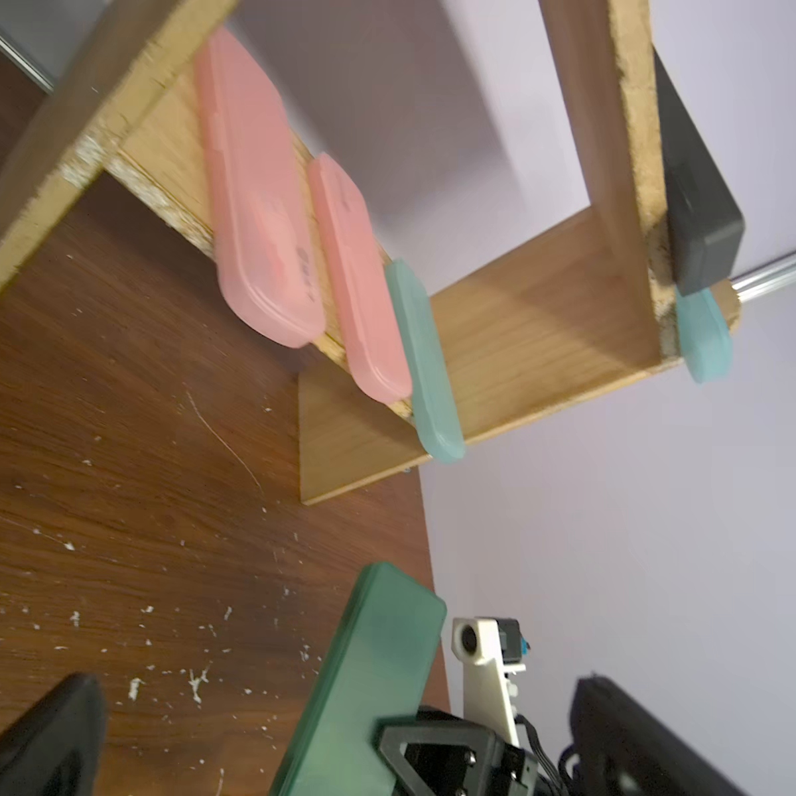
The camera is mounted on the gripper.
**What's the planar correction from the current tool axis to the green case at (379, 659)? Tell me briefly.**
You'd move 1.9 cm right and 18.0 cm down.

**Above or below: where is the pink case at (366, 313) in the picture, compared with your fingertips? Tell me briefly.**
In the picture, the pink case at (366, 313) is above the fingertips.

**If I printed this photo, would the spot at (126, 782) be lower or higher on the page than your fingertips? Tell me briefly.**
In the photo, the spot at (126, 782) appears lower than the fingertips.

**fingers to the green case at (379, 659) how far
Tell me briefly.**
Close to 23.3 cm.

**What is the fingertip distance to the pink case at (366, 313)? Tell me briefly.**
Estimated at 29.1 cm.

